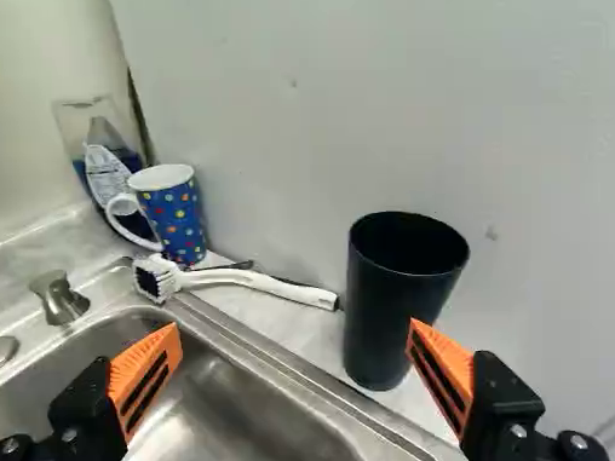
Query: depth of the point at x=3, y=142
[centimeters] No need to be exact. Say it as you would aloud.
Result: Thirty-six centimetres.
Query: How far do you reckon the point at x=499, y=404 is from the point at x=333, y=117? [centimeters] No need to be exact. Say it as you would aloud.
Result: Twenty-five centimetres.
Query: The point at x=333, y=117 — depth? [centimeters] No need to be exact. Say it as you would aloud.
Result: Twenty-eight centimetres.
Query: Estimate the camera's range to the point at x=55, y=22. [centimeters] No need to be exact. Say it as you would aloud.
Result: Thirty-seven centimetres.
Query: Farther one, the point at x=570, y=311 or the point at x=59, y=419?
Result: The point at x=570, y=311.
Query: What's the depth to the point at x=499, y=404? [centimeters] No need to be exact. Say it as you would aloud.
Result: Ten centimetres.
